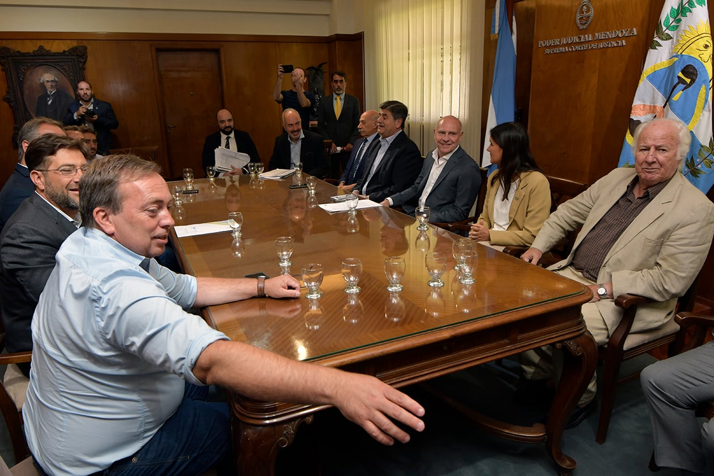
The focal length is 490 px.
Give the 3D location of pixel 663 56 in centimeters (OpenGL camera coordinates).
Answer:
(180, 107, -286)

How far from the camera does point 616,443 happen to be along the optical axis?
2.01m

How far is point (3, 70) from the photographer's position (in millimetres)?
6211

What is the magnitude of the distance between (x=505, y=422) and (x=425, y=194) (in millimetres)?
1825

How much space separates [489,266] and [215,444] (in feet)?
3.71

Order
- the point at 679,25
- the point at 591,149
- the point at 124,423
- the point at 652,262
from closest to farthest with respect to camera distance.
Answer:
the point at 124,423 < the point at 652,262 < the point at 679,25 < the point at 591,149

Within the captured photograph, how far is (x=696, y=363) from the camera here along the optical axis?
5.55ft

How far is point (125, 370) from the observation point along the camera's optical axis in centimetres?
121

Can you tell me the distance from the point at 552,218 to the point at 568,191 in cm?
31

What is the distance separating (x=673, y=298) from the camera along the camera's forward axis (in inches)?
80.4

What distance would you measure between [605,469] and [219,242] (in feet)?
6.14

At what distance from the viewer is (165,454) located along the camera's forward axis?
4.31 feet

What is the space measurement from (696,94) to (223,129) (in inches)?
175

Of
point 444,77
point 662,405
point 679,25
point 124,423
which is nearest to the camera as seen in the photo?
point 124,423

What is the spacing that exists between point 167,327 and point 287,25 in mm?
7224

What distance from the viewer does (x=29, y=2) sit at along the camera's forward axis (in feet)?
20.0

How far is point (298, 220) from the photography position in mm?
2641

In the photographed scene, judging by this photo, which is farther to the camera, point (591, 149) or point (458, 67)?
point (458, 67)

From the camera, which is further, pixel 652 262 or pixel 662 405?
pixel 652 262

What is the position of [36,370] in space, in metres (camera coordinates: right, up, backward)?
(-0.86, -0.36, -1.31)

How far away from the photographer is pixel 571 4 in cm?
349

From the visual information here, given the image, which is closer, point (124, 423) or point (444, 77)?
point (124, 423)

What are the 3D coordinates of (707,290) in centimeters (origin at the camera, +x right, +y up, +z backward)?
(215, -32, -299)
